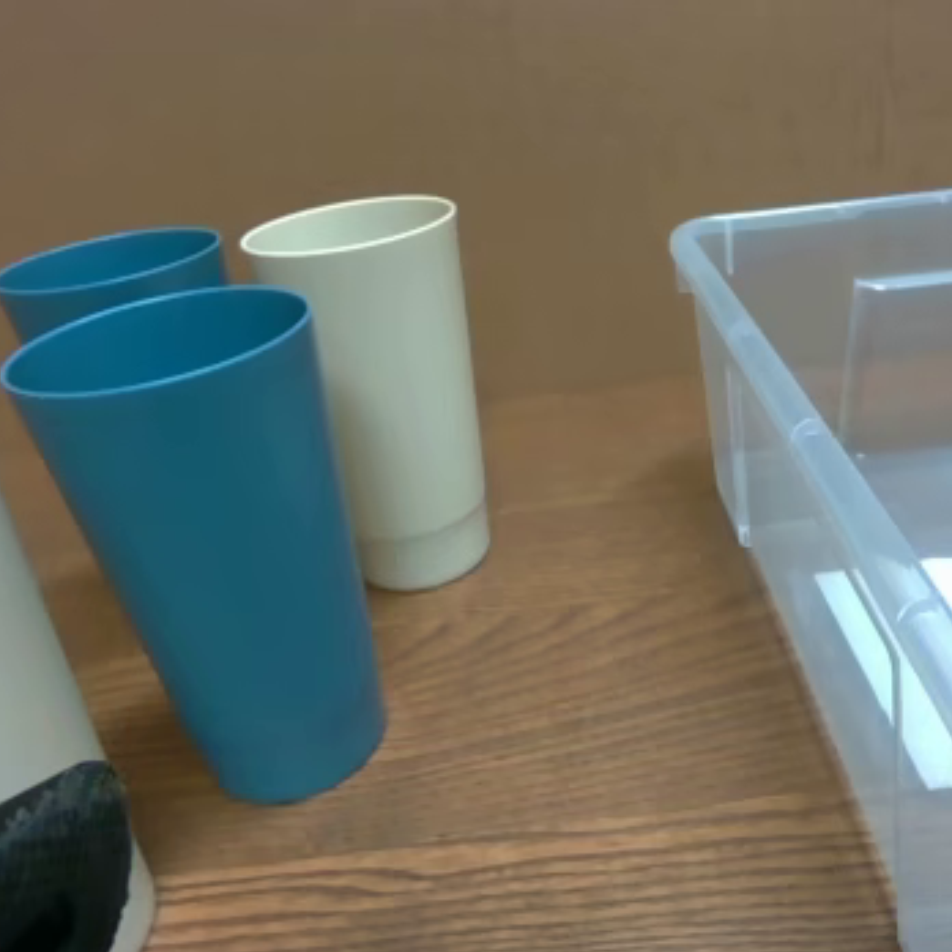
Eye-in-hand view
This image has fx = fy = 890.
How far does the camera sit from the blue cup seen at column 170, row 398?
Roughly 23.2 cm from the viewpoint.
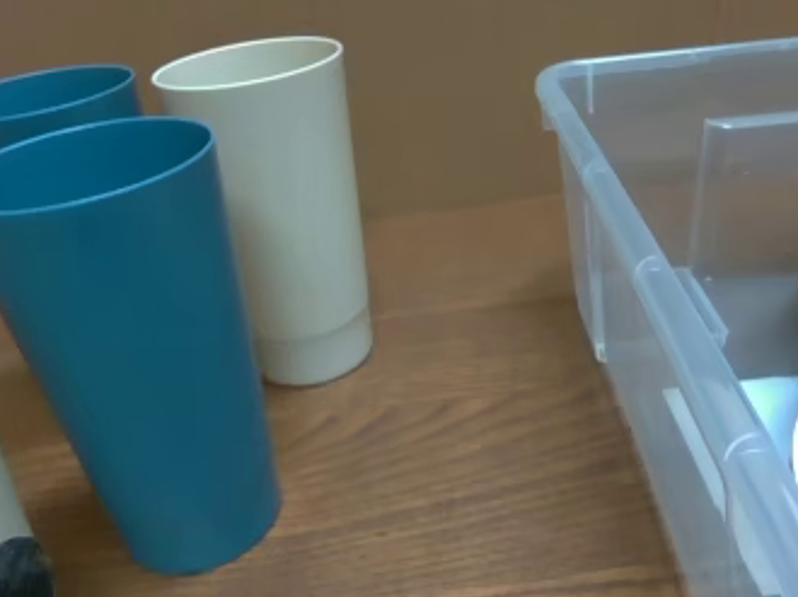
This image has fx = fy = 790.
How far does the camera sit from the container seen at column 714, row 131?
Roughly 43.5 cm from the viewpoint.
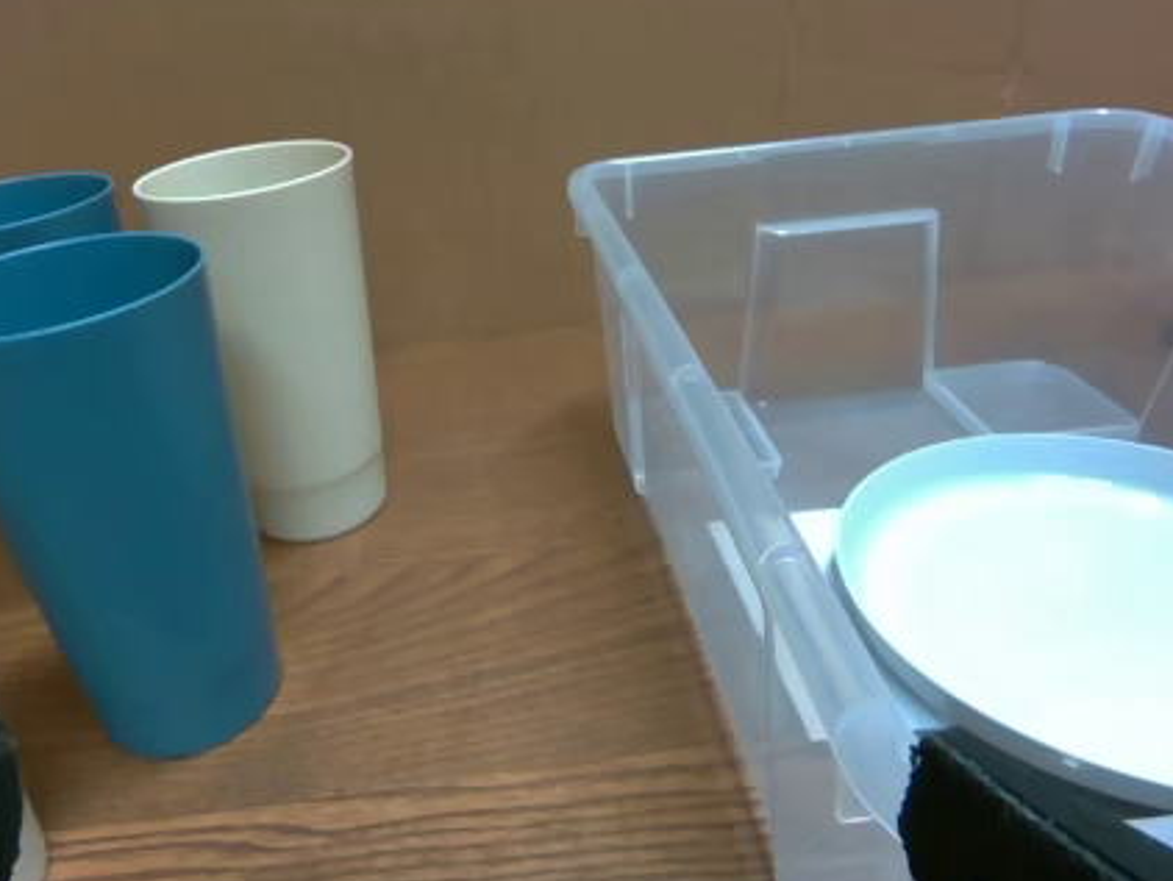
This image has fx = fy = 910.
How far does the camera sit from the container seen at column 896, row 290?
Roughly 44.7 cm from the viewpoint.
